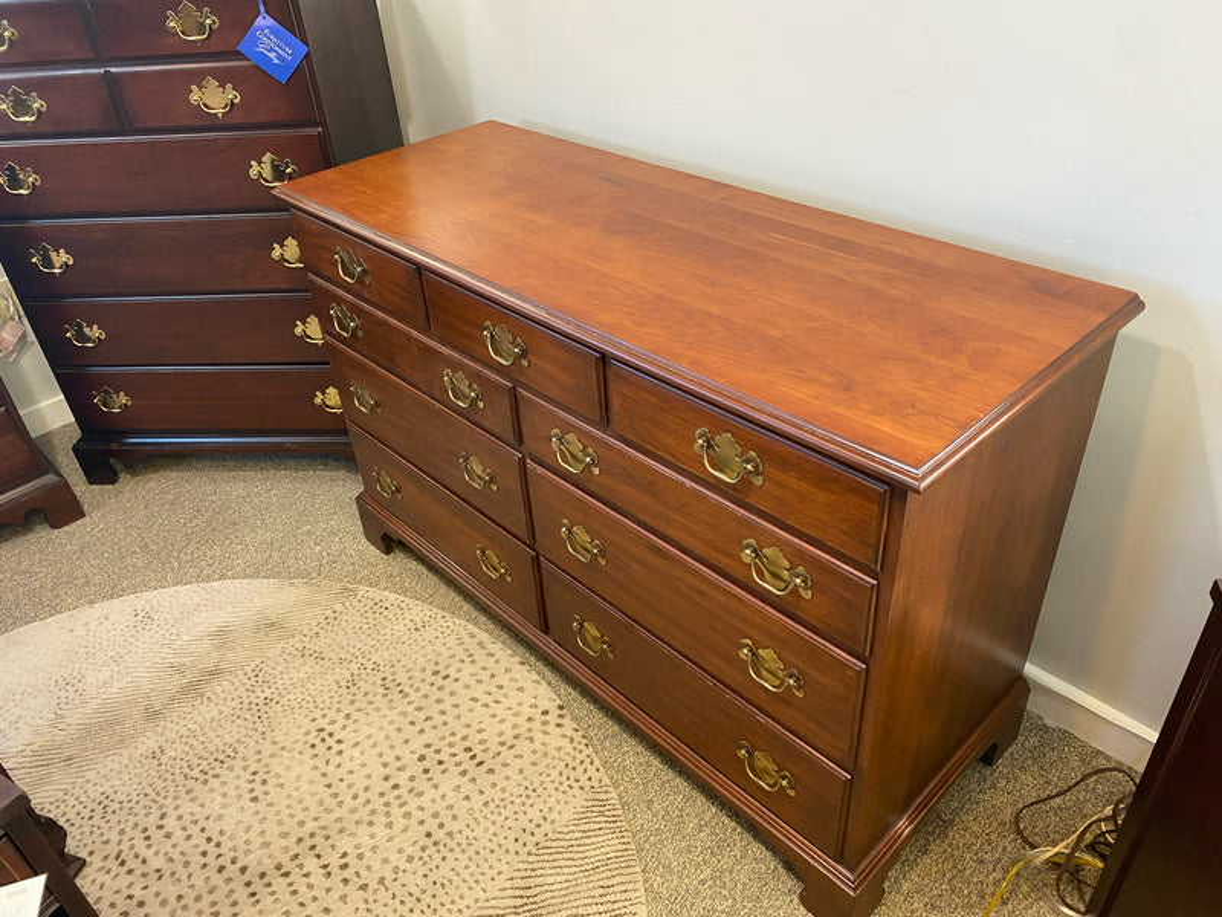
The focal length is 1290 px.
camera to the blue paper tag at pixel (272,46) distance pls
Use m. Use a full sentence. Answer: Looking through the camera, the blue paper tag at pixel (272,46) is about 2.35 m away.
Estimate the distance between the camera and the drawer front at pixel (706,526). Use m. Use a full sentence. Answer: From the lens, the drawer front at pixel (706,526) is about 1.75 m away.
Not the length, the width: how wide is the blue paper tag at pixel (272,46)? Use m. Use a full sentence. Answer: The physical width of the blue paper tag at pixel (272,46) comes out to 0.08 m.
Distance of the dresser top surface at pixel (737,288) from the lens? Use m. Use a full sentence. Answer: From where the picture was taken, the dresser top surface at pixel (737,288) is about 1.80 m away.
